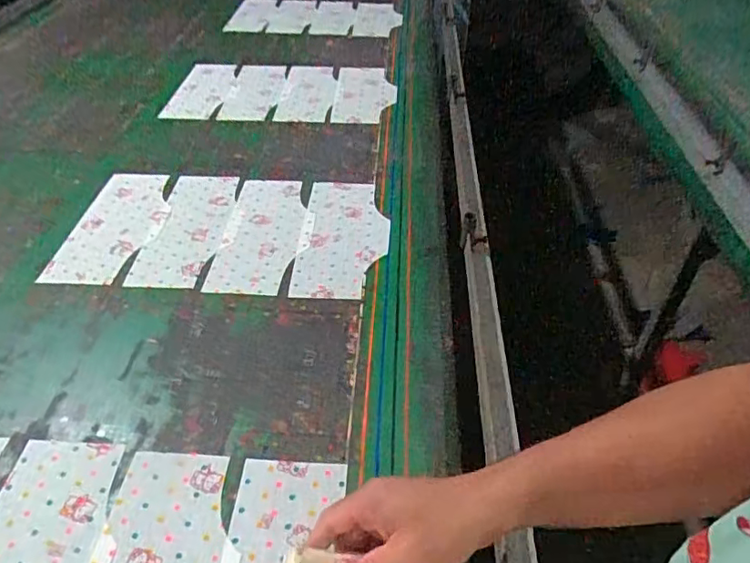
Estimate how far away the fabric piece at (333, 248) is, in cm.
86.3
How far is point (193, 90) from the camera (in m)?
1.253
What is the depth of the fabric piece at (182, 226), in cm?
87.7
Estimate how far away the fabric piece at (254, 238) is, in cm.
87.0
